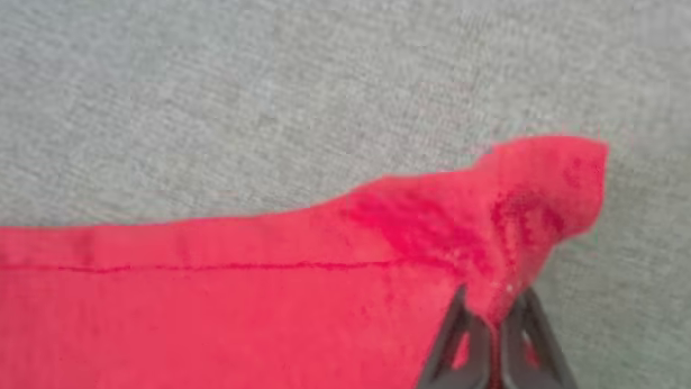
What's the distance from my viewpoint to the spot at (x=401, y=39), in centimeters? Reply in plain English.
Its depth is about 15.7 cm.
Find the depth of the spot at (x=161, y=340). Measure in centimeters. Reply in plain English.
It's roughly 15.4 cm from the lens.
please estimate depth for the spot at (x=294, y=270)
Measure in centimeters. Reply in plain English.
About 14.8 cm.
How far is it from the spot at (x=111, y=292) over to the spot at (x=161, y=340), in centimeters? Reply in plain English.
That's roughly 2.0 cm.
